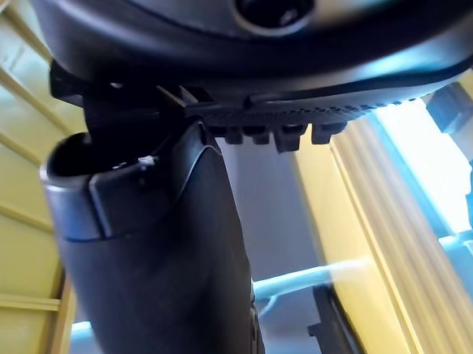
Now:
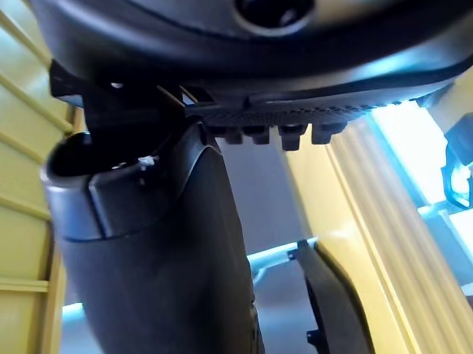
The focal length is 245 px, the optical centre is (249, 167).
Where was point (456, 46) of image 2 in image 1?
on the gripper
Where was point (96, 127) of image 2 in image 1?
on the gripper
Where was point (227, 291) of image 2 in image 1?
on the gripper
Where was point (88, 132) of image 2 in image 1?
on the gripper
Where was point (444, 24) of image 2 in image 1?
on the gripper
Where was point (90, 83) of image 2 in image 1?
on the gripper
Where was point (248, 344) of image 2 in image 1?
on the gripper
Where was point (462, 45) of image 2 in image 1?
on the gripper
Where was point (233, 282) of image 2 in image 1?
on the gripper
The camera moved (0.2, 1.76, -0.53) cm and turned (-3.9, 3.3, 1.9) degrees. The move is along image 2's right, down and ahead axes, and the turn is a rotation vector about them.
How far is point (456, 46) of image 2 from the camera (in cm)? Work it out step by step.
In image 1: it moves with the camera, so can't triangulate
Depth ≈ 5.2 cm
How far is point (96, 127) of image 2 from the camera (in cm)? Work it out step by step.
In image 1: it moves with the camera, so can't triangulate
Depth ≈ 6.3 cm
